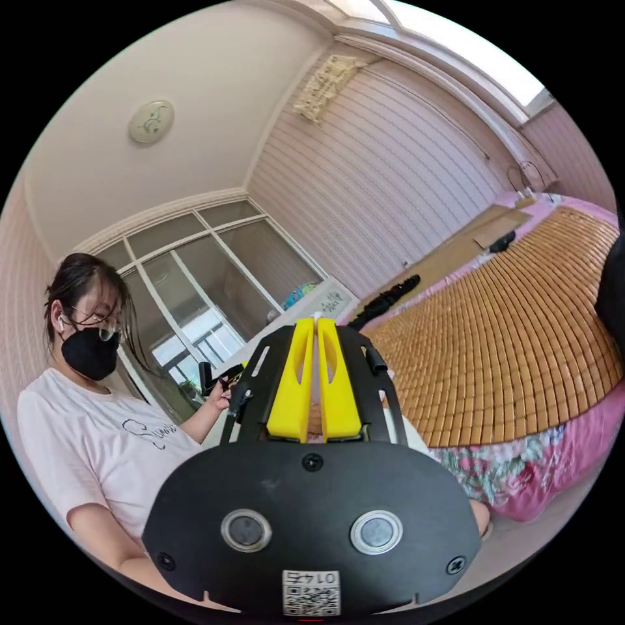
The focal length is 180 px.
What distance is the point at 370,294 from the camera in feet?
7.032

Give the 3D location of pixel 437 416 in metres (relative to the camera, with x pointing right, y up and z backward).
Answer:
(0.312, -0.239, -0.347)

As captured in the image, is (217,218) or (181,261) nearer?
(181,261)

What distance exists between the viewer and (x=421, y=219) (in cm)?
137.4

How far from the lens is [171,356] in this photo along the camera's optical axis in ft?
4.184

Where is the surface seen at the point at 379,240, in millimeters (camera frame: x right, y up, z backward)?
(730, 846, -1774)

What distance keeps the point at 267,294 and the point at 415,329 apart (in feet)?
4.886

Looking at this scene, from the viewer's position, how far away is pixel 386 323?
108.6 cm

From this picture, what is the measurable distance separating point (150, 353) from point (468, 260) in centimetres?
238.7

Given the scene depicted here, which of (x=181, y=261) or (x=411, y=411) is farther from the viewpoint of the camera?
(x=181, y=261)

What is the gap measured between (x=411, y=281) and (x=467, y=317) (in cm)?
76.3

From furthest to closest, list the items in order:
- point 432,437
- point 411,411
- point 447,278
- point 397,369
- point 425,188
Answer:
point 425,188
point 447,278
point 397,369
point 411,411
point 432,437

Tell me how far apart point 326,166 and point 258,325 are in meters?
1.853

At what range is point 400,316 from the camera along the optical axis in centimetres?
100.5

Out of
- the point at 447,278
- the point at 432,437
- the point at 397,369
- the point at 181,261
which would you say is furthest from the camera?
the point at 181,261

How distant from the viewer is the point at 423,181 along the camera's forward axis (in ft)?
3.752

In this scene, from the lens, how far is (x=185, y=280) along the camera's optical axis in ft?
4.994

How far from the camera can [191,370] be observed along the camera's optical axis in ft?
4.373

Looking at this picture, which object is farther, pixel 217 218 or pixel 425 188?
pixel 217 218

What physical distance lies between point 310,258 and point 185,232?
1.610m

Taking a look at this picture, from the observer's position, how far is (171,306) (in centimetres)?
136.4

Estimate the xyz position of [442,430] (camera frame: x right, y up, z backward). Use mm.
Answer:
(301, -253, -307)

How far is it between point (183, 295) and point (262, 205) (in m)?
1.747
